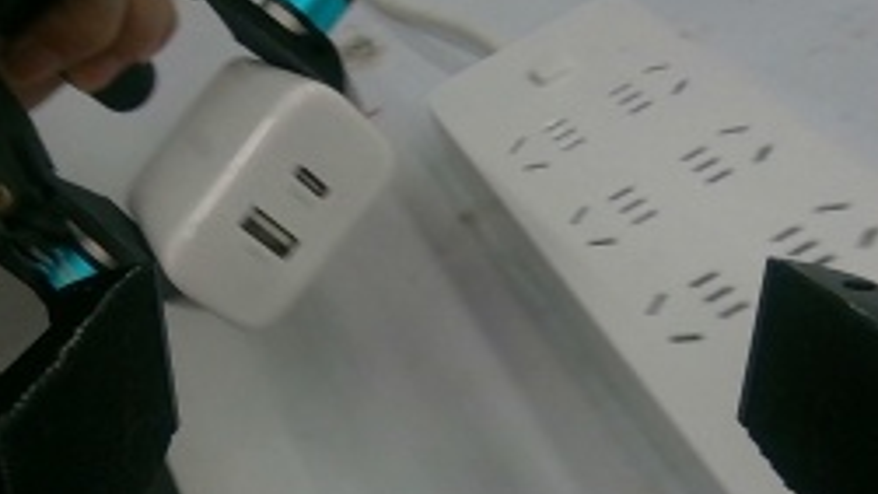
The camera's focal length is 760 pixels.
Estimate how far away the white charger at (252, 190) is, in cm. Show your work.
Physical size ≈ 4.8 cm
Opposite edges: (179, 286), (331, 89)
Size in pixels = √((331 − 179)² + (286 − 89)²) = 249 px
Depth = focal length × physical size / size in pixels = 760 × 4.8 / 249 = 14.7 cm
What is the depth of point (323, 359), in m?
0.275
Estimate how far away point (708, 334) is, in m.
0.195
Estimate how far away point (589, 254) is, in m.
0.223
